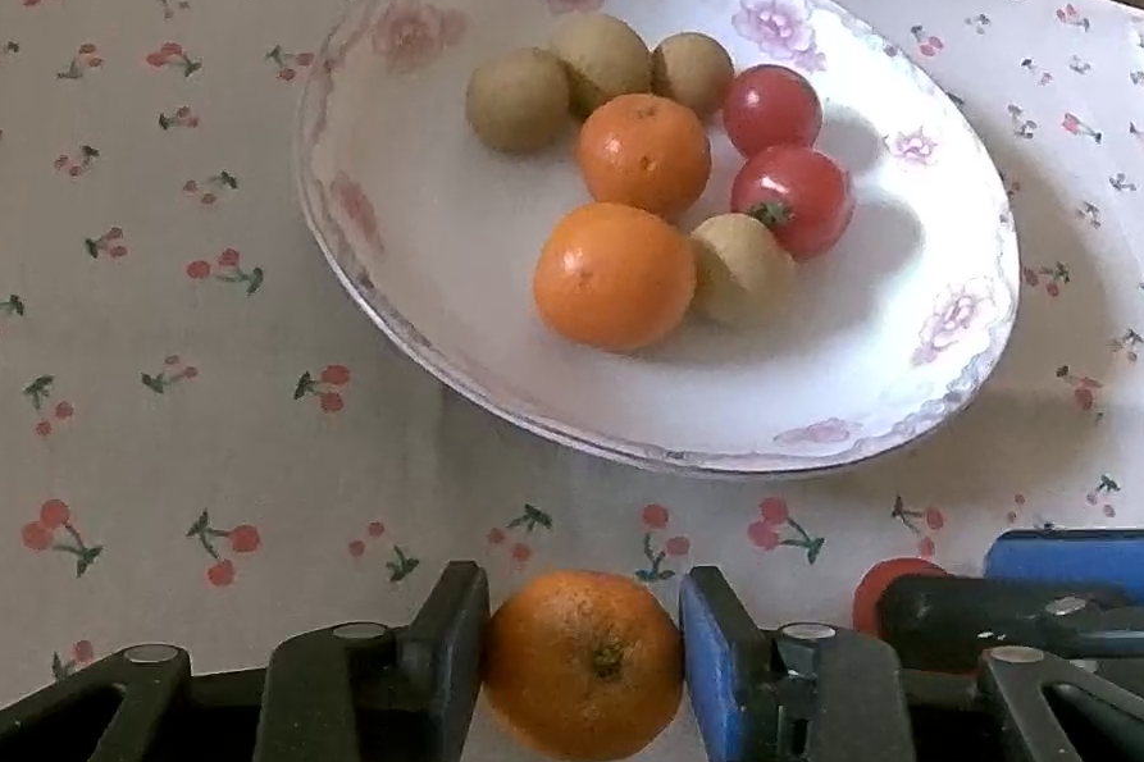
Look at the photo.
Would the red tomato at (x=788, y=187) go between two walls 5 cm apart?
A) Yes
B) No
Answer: A
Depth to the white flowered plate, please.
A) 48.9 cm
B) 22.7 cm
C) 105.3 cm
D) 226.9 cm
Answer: B
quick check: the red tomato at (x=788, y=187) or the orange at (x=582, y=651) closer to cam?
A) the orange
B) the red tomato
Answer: A
